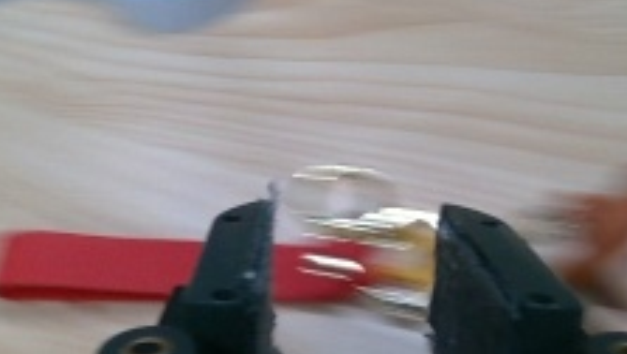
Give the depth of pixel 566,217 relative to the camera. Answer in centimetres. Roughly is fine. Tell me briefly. It's about 17 centimetres away.
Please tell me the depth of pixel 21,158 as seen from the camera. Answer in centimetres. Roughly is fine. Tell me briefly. Approximately 20 centimetres.
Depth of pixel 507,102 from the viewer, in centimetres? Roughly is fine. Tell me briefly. That's 20 centimetres.
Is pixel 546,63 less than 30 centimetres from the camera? Yes.
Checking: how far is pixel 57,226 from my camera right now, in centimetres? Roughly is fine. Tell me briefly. 18 centimetres, roughly.
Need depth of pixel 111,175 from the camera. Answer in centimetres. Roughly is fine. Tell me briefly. Estimated at 19 centimetres.
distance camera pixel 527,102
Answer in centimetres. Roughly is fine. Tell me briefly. Its depth is about 20 centimetres.
